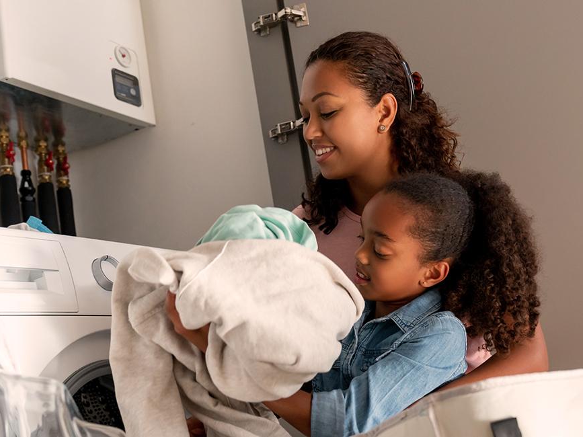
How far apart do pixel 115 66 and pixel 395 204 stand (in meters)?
1.20

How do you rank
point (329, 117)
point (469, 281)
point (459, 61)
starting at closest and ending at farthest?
point (469, 281)
point (329, 117)
point (459, 61)

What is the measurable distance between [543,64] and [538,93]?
66mm

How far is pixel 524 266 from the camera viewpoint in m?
1.25

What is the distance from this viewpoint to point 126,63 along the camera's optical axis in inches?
84.6

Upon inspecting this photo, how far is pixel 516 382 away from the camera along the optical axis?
858 mm

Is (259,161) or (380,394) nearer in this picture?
(380,394)

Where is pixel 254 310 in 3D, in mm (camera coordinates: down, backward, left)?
(105, -837, 42)

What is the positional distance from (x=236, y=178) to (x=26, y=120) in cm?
60

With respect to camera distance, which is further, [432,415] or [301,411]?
[301,411]

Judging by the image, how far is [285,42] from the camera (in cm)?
198

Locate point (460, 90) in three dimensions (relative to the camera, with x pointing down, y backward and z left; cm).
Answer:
(-30, -177, -40)

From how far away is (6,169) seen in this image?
203cm

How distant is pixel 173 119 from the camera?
86.0 inches

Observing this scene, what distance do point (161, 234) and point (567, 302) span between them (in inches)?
43.8

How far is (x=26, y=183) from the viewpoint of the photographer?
6.87 feet

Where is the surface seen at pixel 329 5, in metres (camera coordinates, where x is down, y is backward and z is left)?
(-0.55, -1.92, -0.10)

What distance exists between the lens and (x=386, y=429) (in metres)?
0.88

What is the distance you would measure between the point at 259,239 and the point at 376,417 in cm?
32

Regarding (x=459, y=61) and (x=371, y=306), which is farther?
(x=459, y=61)

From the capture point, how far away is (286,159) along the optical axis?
194 centimetres

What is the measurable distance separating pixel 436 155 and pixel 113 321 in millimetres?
869

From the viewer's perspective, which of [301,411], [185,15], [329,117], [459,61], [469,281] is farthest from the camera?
[185,15]
